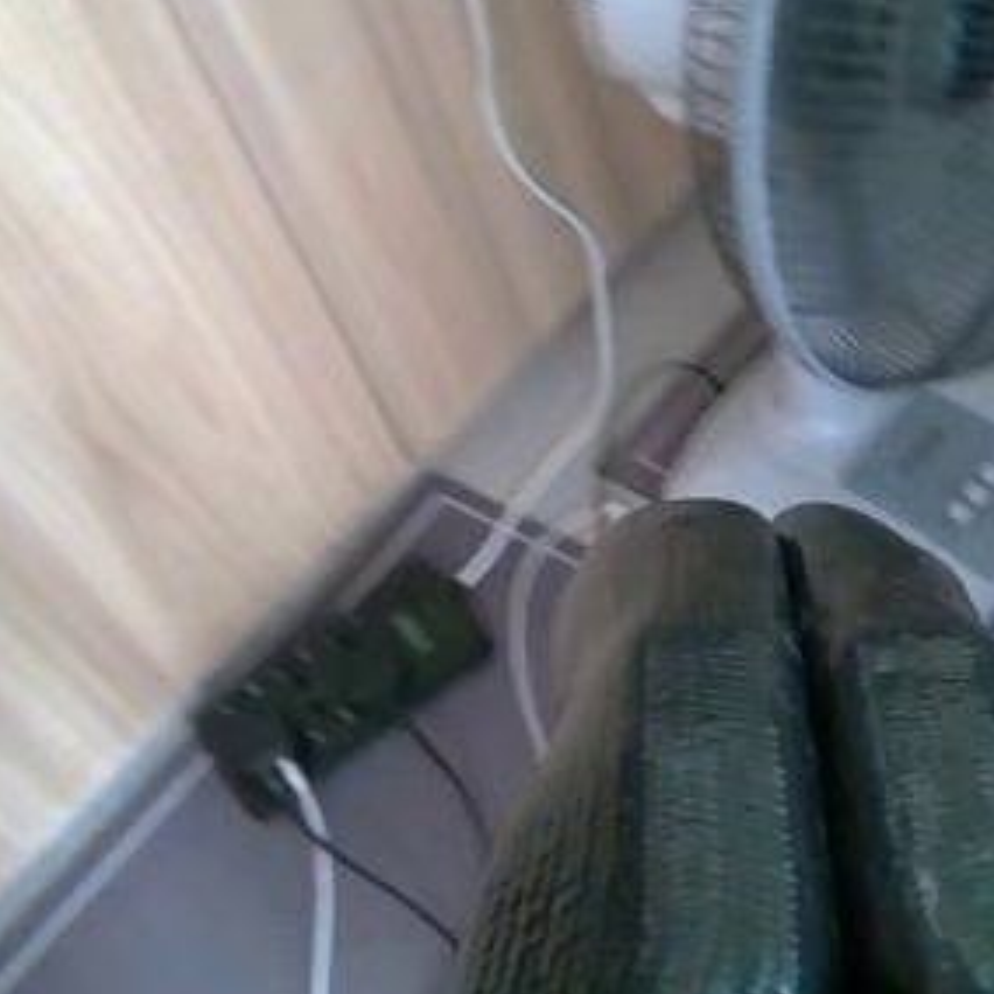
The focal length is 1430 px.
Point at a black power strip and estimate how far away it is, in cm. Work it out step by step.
Pixel: (355, 673)
Edge pixels: (221, 776), (464, 588)
Apparent size = √((464 − 221)² + (776 − 588)²) = 307 px
Real size ≈ 19.8 cm
Distance = focal length × real size / apparent size = 1430 × 19.8 / 307 = 92.2 cm
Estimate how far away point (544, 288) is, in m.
1.10
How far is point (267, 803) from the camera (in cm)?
90.6
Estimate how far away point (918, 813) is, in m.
0.06
